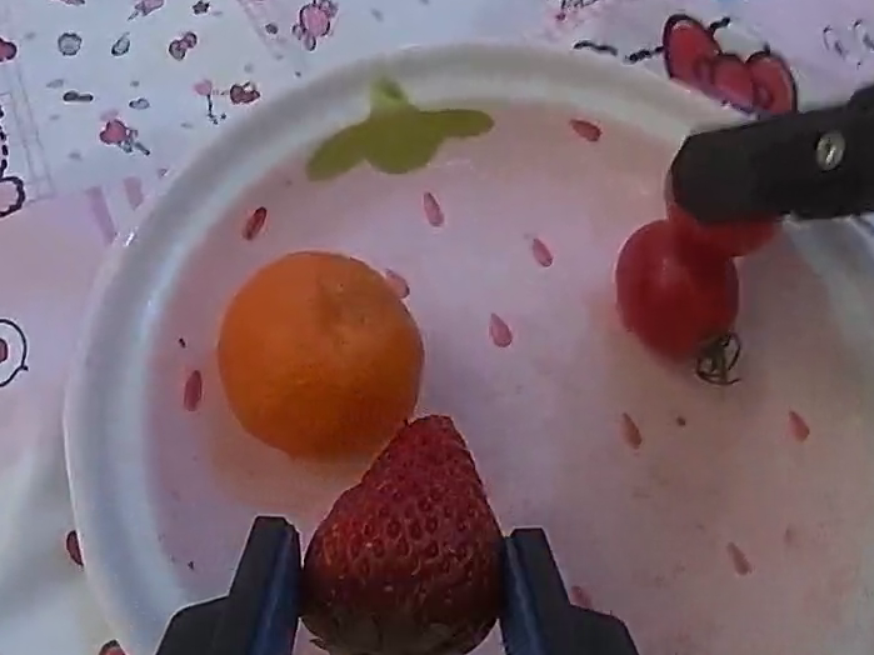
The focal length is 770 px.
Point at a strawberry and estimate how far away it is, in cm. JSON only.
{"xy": [400, 585], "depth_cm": 10.5}
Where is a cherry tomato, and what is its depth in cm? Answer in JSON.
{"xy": [678, 309], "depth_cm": 17.3}
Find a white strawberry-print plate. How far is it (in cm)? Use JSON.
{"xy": [754, 523], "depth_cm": 16.9}
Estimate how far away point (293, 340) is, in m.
0.147
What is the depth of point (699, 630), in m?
0.156
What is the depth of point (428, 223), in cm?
20.0
